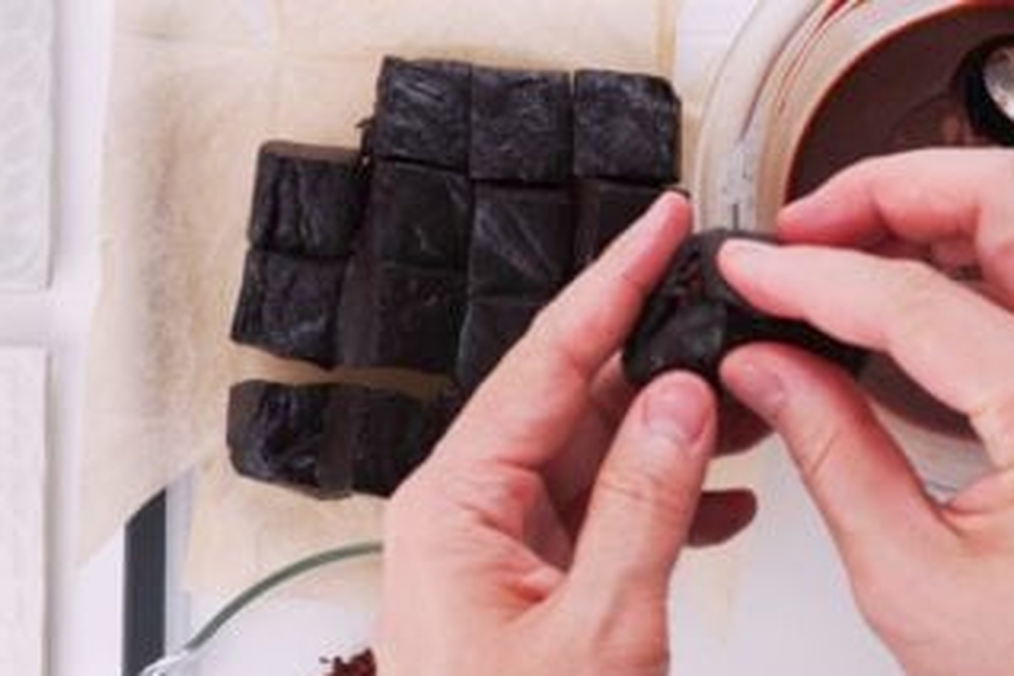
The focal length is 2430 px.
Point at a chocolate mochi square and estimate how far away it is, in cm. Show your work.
Location: (709, 320)
Opposite edges: (639, 317), (862, 355)
Size in pixels = √((862 - 639)² + (355 - 317)²) = 226 px
Physical size ≈ 5.6 cm
Depth = focal length · physical size / size in pixels = 2430 · 5.6 / 226 = 60.2 cm
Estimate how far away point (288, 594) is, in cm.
72.1
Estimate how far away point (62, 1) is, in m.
0.757
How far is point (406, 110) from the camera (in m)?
0.729
